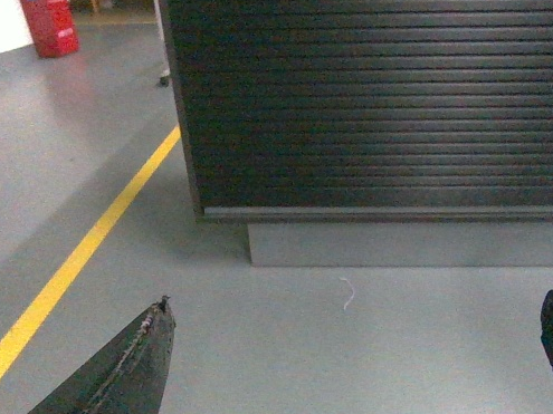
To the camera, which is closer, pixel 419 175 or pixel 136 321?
pixel 136 321

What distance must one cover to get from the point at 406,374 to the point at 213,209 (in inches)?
19.01

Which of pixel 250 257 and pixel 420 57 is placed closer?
pixel 420 57

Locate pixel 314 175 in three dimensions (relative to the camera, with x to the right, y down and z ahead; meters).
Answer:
(0.073, -0.059, 0.861)

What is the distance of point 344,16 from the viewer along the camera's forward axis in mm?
727

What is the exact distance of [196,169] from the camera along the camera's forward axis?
2.941 feet

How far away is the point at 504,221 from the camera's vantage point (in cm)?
86.0

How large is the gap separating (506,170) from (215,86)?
0.553 metres

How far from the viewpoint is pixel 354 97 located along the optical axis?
784 mm

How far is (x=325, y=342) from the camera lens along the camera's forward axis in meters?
0.811

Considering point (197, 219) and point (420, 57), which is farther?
point (197, 219)

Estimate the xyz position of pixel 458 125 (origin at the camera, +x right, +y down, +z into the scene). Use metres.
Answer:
(0.324, -0.146, 0.782)

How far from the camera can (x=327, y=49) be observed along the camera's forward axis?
752 mm

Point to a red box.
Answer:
[50, 16]

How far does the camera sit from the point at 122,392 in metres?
0.080

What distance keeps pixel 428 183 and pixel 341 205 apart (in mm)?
172

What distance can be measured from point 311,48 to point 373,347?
532 millimetres

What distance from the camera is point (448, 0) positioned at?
0.696 meters
